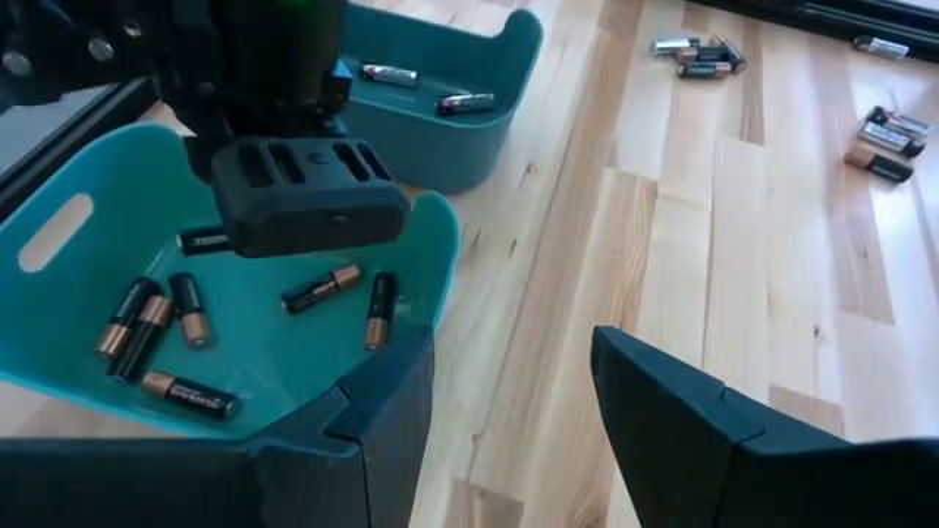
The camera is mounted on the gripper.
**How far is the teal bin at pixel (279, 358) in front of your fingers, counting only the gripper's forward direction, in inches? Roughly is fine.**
About 6 inches

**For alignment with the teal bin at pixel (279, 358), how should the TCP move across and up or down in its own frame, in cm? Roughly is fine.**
12 centimetres to the left, then 9 centimetres down

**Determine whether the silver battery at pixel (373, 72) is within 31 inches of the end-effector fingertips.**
Yes

